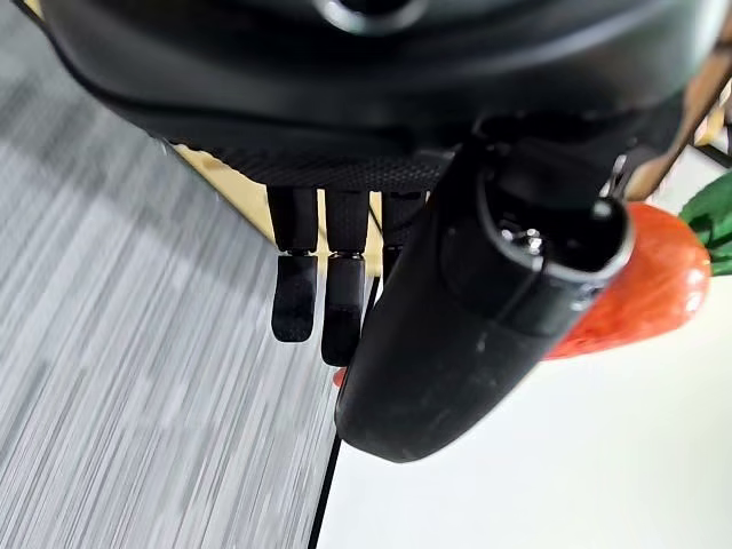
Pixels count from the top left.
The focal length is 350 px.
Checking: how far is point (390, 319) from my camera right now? 6.7 cm
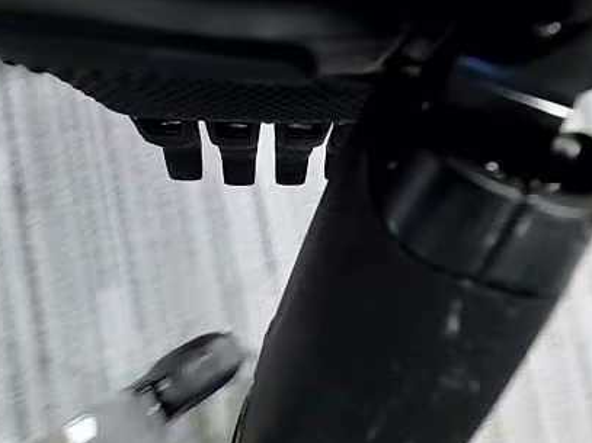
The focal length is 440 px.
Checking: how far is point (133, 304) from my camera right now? 55.5 cm
